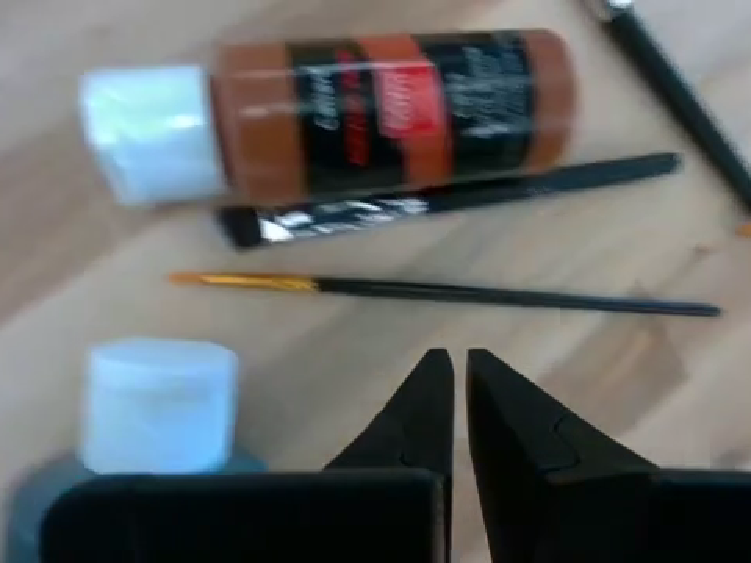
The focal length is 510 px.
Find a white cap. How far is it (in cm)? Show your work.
Position in the image: (150, 133)
Endpoints: (142, 69), (161, 202)
Span in pixels = √((161 − 142)² + (202 − 69)²) = 134 px
True span ≈ 2.5 cm
Depth = focal length × true span ÷ span in pixels = 510 × 2.5 ÷ 134 = 9.5 cm
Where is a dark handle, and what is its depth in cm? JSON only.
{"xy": [631, 36], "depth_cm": 14.4}
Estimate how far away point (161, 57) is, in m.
0.12
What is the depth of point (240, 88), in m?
0.10
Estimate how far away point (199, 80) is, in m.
0.10
